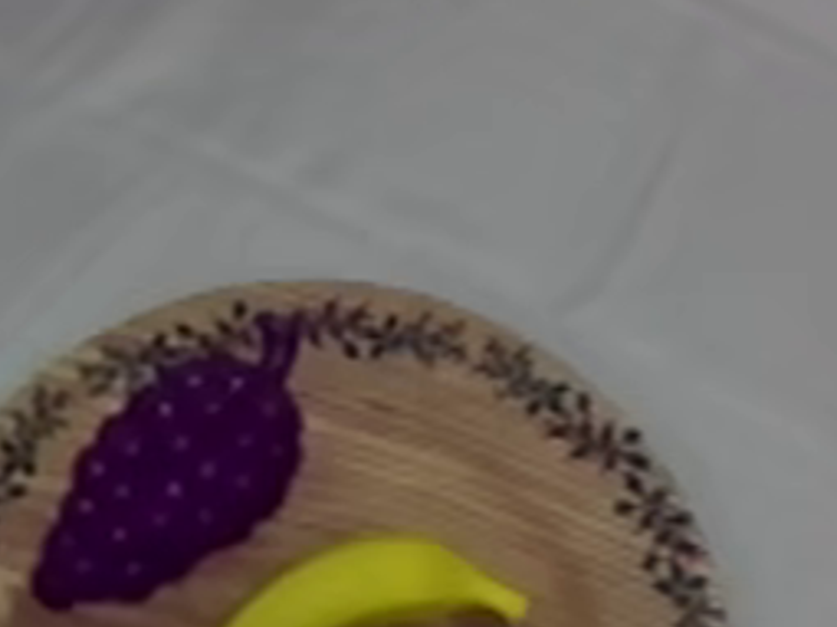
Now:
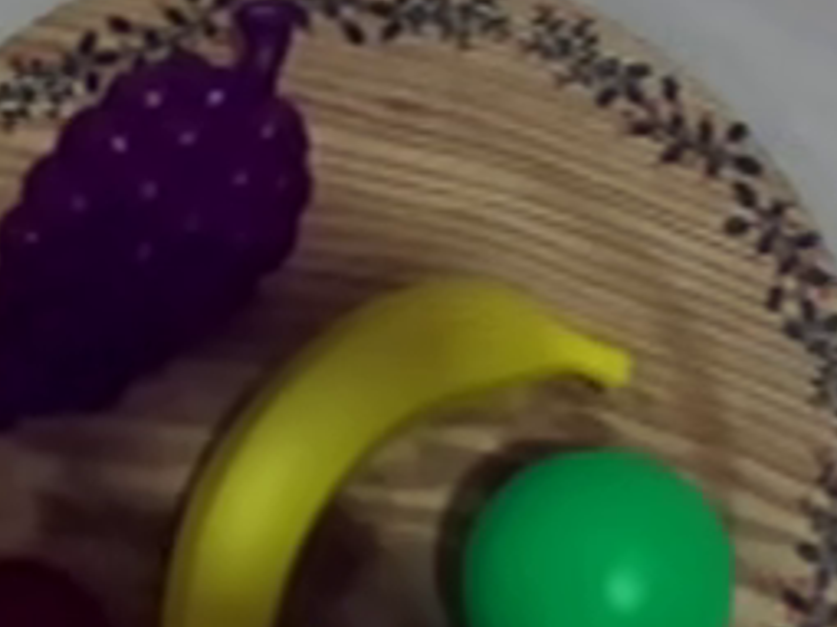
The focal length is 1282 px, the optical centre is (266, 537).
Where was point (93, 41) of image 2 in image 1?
[163, 339]
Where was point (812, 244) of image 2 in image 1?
[684, 522]
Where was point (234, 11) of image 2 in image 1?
[263, 326]
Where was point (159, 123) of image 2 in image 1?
[195, 398]
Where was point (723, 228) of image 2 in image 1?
[614, 508]
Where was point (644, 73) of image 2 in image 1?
[564, 390]
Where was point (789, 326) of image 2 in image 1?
[660, 583]
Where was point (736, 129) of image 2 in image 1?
[631, 433]
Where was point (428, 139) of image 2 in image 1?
[396, 432]
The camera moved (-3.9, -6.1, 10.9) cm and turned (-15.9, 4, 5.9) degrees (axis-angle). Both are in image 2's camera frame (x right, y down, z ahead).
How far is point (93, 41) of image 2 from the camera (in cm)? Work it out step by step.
Match in image 1: (163, 339)
Lens distortion: too large to triangulate
Depth by eye ≈ 33.1 cm
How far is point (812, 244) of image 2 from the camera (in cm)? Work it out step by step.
Match in image 1: (684, 522)
Lens distortion: too large to triangulate
Depth by eye ≈ 32.6 cm
